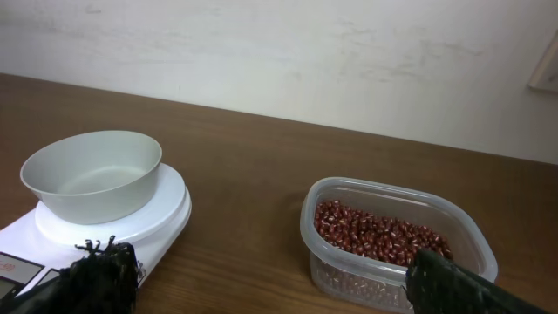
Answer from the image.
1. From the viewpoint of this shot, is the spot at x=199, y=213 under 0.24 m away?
nope
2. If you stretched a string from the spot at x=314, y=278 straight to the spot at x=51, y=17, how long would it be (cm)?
approximately 76.7 cm
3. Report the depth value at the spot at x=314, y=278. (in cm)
approximately 27.1 cm
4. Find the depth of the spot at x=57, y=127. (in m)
approximately 0.498 m
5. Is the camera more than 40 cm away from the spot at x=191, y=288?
nope
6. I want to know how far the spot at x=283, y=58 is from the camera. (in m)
approximately 0.571 m
